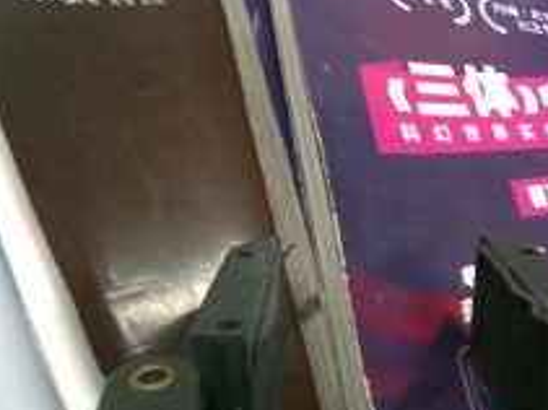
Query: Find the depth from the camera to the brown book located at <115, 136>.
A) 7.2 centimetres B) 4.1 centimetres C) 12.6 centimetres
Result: C) 12.6 centimetres
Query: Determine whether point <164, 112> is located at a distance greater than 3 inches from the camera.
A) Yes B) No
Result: A) Yes
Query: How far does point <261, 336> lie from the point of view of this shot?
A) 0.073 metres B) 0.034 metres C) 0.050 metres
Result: A) 0.073 metres
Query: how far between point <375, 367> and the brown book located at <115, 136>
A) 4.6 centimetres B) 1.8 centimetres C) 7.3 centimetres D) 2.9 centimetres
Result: C) 7.3 centimetres
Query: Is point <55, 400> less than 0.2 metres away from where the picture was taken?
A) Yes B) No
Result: A) Yes
